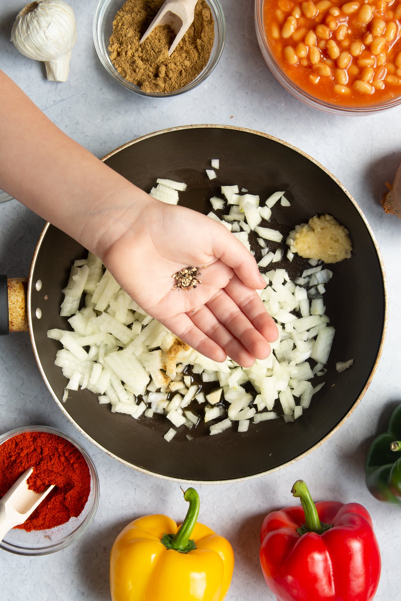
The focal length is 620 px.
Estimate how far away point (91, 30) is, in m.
0.502
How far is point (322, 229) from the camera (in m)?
0.507
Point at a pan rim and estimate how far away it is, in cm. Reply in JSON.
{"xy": [355, 403], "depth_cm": 48.7}
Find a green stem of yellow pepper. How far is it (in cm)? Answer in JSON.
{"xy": [185, 526], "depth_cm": 48.0}
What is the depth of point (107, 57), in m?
0.493
